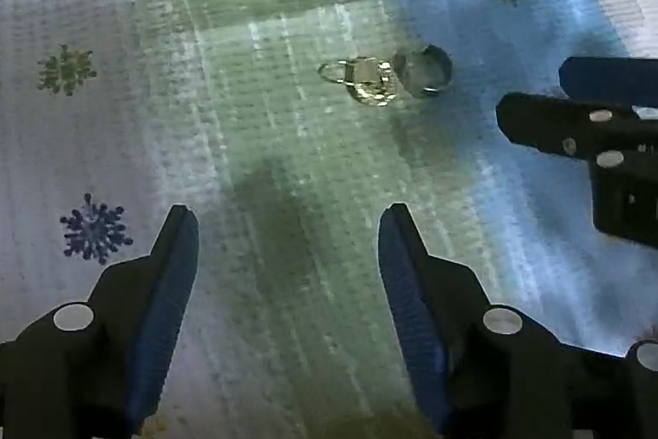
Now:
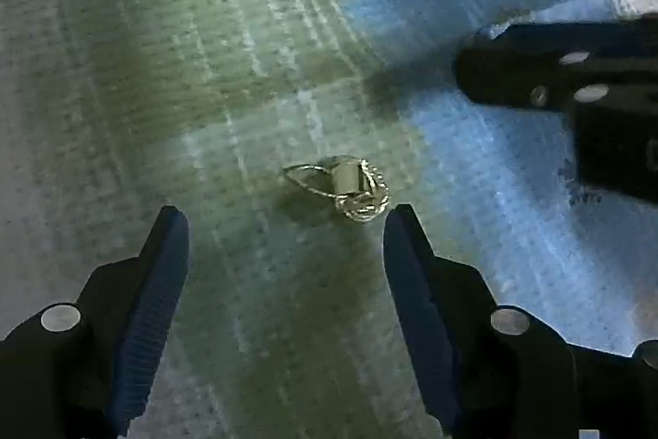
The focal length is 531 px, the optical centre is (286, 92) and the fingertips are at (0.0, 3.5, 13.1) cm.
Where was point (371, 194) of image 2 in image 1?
[384, 84]
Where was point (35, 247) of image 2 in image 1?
[128, 91]
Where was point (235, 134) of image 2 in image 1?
[287, 29]
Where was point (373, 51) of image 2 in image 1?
out of view
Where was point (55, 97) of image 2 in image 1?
out of view
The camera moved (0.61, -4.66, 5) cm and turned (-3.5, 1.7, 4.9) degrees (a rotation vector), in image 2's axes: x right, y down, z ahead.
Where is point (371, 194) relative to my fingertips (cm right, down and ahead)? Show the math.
Match in image 1: (384, 84)
Lens distortion: small
With the camera's turn undone = (384, 84) rotated by (3.5, -1.7, -4.9) degrees = (366, 44)
Shift in y = 44 - 194 = -150 px
Pixels from centre = 44 - 92 = -48 px
Depth = (focal length · move down - pixels from centre · move ahead) / shift = (531 · (-4.66) - (-48) · 5) / (-150) = (-2474.46 - (-240)) / (-150) = -2234.46 / (-150) = 14.9 cm
Right of the camera = (x - centre x) · depth / focal length = (371 - 286) · 14.9 / 531 = 2.4 cm
Down from the camera = (y - centre y) · depth / focal length = (194 - 92) · 14.9 / 531 = 2.9 cm
From the fingertips = (right, down, depth) - fingertips = (2.4, 2.9, 14.9) - (0.0, 3.5, 13.1) = (2.4, -0.6, 1.8) cm
Between the fingers? no
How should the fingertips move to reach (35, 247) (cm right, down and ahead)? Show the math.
Match in image 1: (128, 91)
Lens distortion: too large to triangulate
Depth by eye ≈ 12.5 cm
Right of the camera ≈ -6.6 cm
Down from the camera ≈ 4.1 cm
From the fingertips = (right, down, depth) - fingertips = (-6.6, 4.1, 12.5) - (0.0, 3.5, 13.1) = (-6.6, 0.6, -0.6) cm
Between the fingers? no
